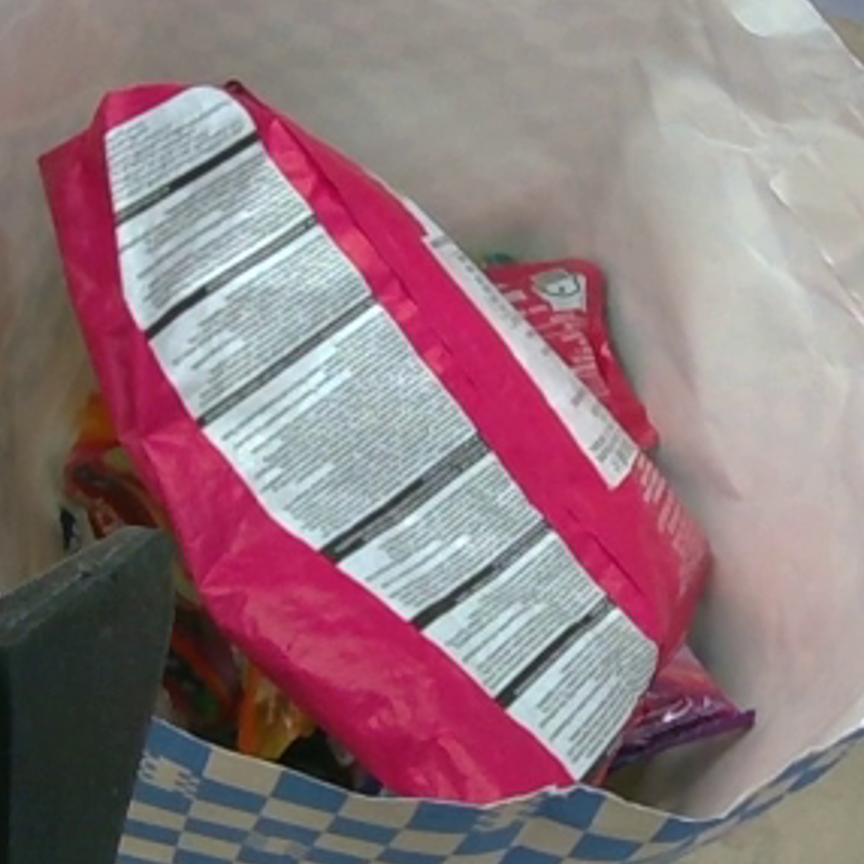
Let me know the depth of the pink packet.
Answer:
Close to 12.3 in.
distance camera the bag
Answer:
The bag sits about 13.9 in away.
What is the maximum extent of the pink packet?
Answer:
8.2 in or so.
